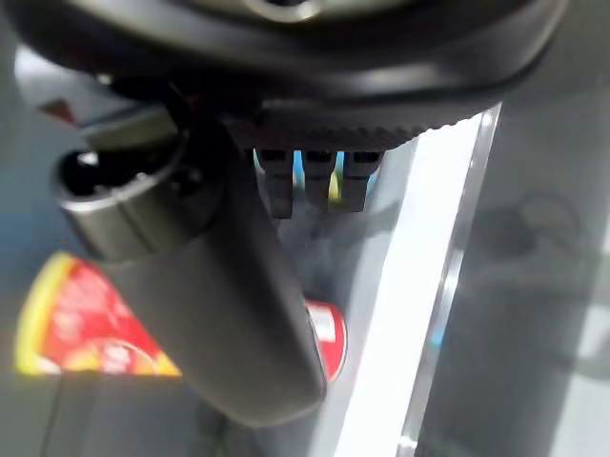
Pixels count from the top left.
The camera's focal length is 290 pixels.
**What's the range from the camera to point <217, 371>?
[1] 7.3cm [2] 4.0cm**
[1] 7.3cm

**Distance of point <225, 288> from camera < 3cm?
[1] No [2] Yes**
[1] No

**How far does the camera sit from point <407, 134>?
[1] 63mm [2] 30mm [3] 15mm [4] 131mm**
[1] 63mm

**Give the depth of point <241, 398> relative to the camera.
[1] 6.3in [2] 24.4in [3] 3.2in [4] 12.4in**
[3] 3.2in

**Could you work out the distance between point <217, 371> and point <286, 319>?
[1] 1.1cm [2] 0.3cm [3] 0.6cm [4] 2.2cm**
[4] 2.2cm

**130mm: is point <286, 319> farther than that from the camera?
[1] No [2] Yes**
[1] No

